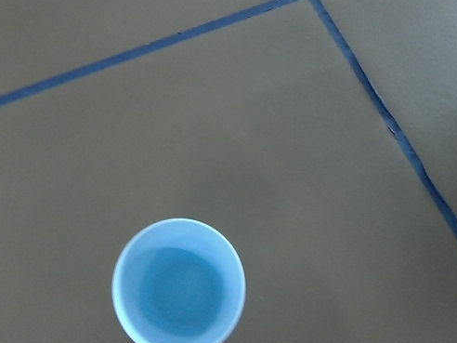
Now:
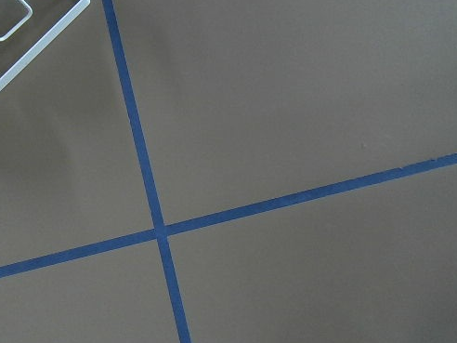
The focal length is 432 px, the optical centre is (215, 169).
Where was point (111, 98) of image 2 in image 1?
out of view
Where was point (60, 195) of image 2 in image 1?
out of view
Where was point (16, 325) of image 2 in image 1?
out of view
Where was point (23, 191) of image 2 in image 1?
out of view
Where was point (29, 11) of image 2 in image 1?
out of view
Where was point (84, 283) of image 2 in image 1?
out of view
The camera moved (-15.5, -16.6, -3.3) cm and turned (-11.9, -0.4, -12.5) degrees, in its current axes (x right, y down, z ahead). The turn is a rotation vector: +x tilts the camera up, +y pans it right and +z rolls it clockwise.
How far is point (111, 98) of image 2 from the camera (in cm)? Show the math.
Same point in image 1: out of view, so can't triangulate
Depth ~ 42.1 cm
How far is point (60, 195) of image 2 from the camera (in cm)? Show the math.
Same point in image 1: out of view, so can't triangulate
Depth ~ 41.2 cm
